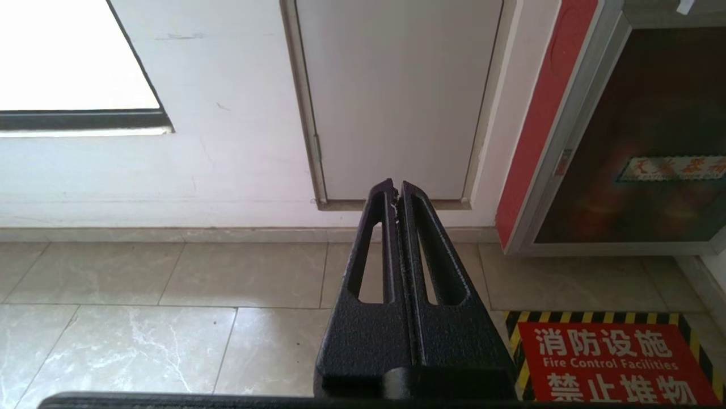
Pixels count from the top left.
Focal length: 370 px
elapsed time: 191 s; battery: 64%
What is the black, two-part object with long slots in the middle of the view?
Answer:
The gripper's fingers
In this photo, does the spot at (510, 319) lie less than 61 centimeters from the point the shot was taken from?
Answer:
Nope.
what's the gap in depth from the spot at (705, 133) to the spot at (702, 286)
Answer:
38 centimeters.
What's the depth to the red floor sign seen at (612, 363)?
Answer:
112 centimeters.
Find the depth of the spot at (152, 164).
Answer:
124 centimeters.
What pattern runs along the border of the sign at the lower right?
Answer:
Black and yellow diagonal stripes
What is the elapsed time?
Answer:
191 s
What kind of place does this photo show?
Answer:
It shows an indoor area with a tiled floor beside a pale wall.
